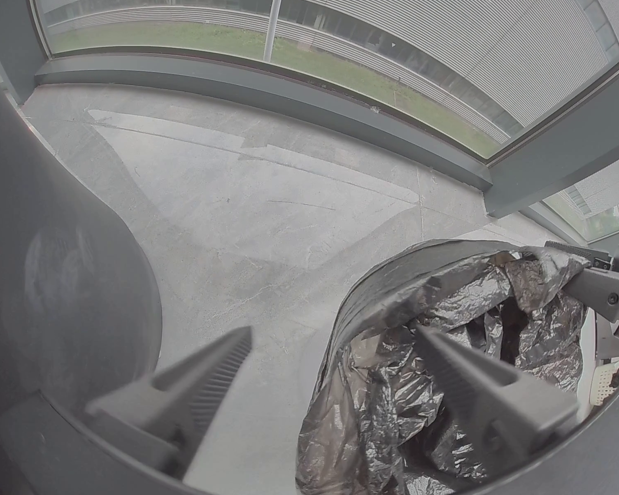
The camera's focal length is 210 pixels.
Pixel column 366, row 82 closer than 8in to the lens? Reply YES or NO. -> NO.
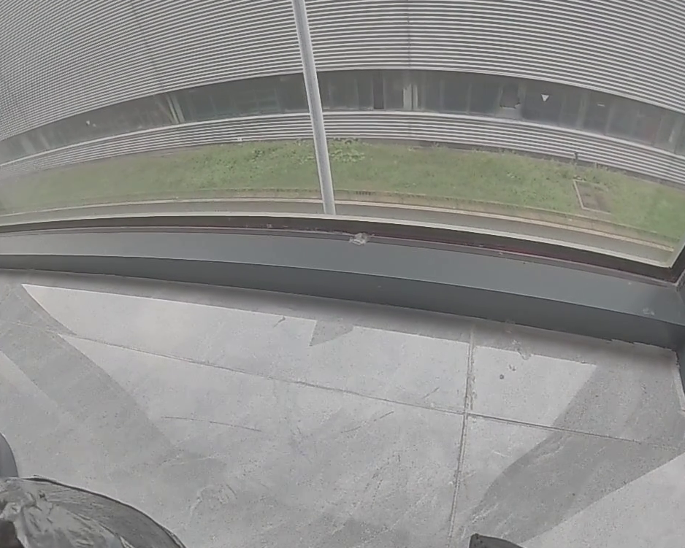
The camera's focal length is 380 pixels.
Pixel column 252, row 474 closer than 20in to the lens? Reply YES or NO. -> YES.
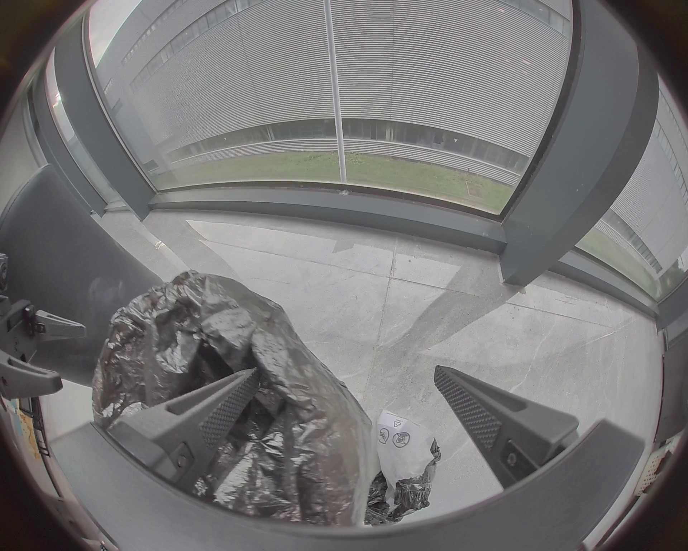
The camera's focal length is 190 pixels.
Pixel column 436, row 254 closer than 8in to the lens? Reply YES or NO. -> NO.
